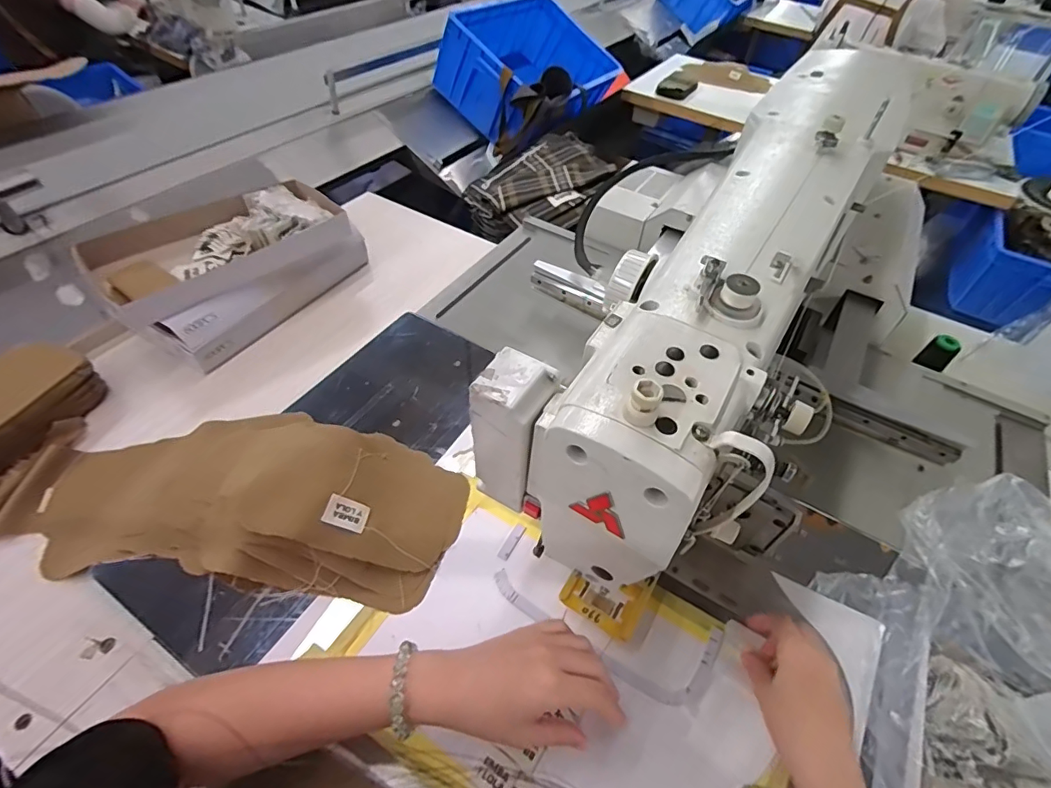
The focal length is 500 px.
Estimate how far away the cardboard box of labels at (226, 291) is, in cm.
72.2
